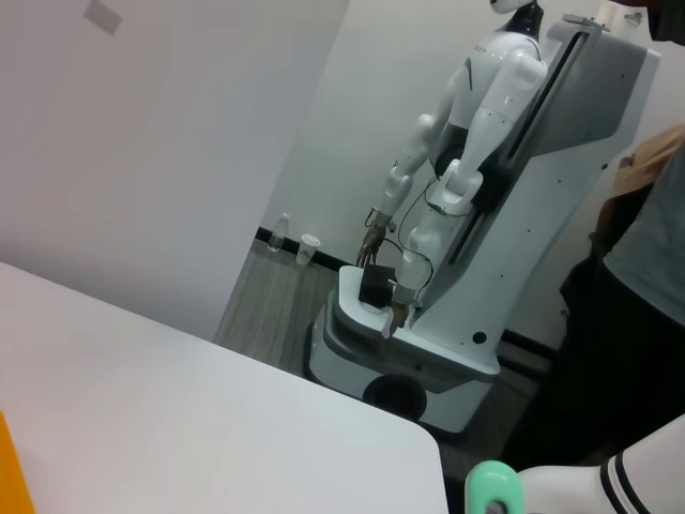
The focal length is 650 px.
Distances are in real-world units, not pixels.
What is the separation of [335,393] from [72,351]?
0.266 metres

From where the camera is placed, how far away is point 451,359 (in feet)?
6.616

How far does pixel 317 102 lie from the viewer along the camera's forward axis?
2.651m

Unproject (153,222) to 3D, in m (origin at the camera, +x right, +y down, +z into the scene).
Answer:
(-0.191, -0.040, 0.689)

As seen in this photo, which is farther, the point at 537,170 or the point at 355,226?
the point at 355,226

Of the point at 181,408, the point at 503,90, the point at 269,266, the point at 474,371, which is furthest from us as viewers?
the point at 269,266

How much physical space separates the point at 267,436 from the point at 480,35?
2.265 meters

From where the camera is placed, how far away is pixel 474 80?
1826mm

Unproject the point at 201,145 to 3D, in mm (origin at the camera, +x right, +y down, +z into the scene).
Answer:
(-134, -116, 657)

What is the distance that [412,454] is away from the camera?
2.166 ft

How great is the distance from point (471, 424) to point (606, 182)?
1187mm

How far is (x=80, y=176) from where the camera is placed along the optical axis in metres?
0.664

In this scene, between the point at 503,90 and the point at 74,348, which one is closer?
the point at 74,348

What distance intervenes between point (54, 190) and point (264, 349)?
1536mm

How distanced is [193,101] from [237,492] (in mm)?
364

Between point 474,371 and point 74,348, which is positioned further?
point 474,371

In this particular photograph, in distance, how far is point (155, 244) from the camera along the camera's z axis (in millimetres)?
700

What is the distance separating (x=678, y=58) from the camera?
8.299ft

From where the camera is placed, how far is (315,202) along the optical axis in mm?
2845

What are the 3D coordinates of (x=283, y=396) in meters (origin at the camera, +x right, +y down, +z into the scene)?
(-0.052, 0.138, 0.656)

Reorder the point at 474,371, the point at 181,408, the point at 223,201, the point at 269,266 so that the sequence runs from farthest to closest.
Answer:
1. the point at 269,266
2. the point at 474,371
3. the point at 223,201
4. the point at 181,408

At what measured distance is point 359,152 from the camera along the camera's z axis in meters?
2.740

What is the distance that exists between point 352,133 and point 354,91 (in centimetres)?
17.1
